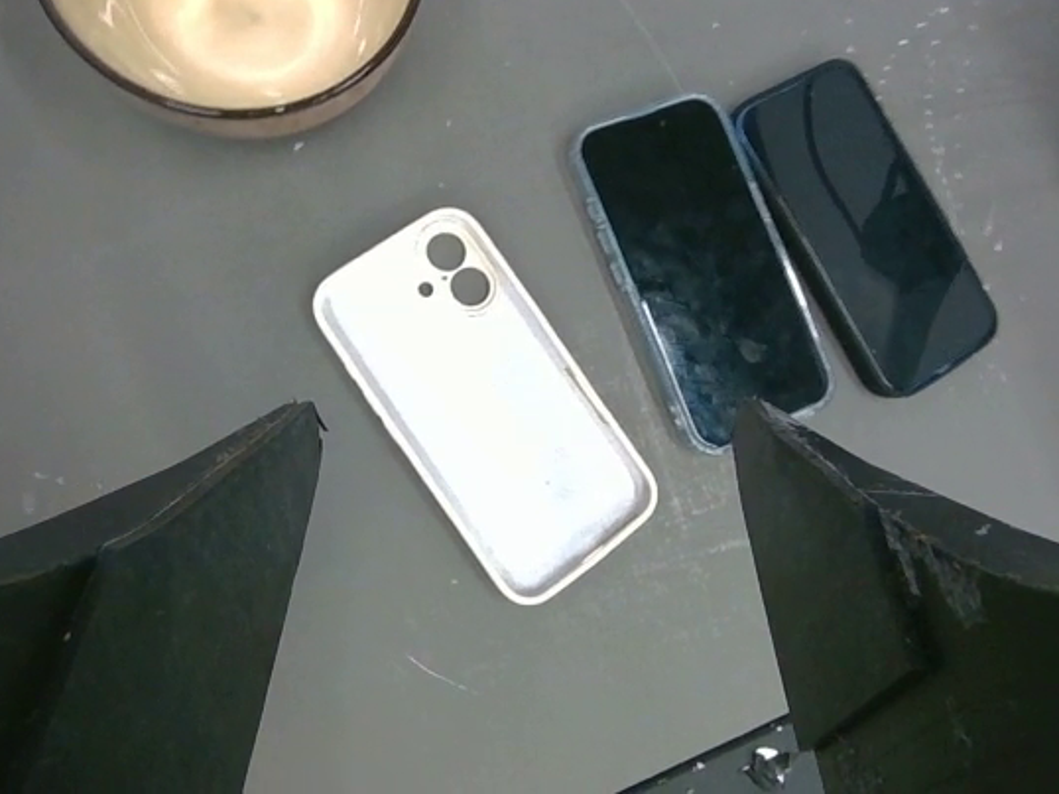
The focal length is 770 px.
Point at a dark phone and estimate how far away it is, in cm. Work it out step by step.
Pixel: (863, 223)
Edges: (781, 82), (946, 374)
Size in pixels = sqrt((946 - 781)**2 + (374 - 82)**2) = 335 px
True size ~ 15.2 cm
Distance from the camera = focal length * true size / size in pixels = 770 * 15.2 / 335 = 34.9 cm
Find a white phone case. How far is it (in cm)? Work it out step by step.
Pixel: (485, 404)
Edges: (376, 245), (597, 561)
Size in pixels = sqrt((597 - 376)**2 + (561 - 245)**2) = 386 px
True size ~ 15.5 cm
Distance from the camera = focal length * true size / size in pixels = 770 * 15.5 / 386 = 30.9 cm
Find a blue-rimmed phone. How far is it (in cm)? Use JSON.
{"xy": [701, 272], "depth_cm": 33.0}
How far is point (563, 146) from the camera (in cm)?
33.7
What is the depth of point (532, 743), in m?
0.297
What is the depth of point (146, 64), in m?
0.278
